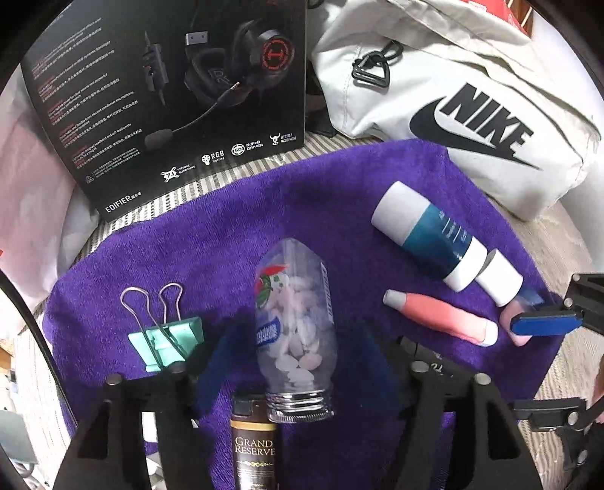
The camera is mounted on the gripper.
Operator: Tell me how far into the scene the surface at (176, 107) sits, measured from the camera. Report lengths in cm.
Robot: About 12.2 cm.
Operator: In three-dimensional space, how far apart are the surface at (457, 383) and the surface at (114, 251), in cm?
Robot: About 18.8 cm.
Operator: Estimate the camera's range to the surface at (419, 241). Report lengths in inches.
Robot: About 4.8 in.
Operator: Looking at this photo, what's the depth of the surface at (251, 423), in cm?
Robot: About 8.9 cm.
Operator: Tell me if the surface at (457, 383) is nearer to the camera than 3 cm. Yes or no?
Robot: No.
